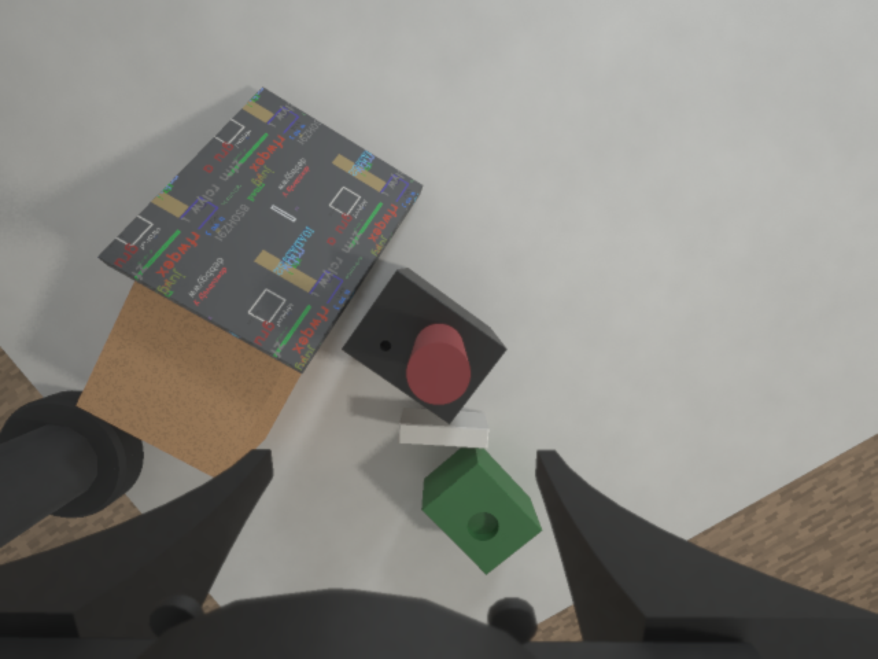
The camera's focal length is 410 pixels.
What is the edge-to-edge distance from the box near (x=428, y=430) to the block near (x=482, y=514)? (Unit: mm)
roughly 6 mm
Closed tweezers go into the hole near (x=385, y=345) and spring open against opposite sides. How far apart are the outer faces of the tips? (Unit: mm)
roughly 6 mm
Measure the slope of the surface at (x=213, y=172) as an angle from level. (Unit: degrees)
roughly 29°
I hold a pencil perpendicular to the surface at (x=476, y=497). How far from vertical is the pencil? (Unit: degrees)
roughly 0°
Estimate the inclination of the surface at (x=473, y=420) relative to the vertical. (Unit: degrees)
roughly 0°
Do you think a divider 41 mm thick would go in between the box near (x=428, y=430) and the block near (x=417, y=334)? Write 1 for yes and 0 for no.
0
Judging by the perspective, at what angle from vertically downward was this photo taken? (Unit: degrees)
roughly 9°
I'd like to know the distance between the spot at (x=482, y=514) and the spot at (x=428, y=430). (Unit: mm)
roughly 68 mm
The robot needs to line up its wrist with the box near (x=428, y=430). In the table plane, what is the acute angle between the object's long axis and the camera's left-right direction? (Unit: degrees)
roughly 4°
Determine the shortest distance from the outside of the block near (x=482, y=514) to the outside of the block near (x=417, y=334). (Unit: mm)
roughly 44 mm
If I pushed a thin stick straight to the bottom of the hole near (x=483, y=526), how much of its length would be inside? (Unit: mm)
roughly 7 mm
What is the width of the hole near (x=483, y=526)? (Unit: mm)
roughly 21 mm
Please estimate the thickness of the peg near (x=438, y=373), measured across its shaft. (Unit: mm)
roughly 26 mm
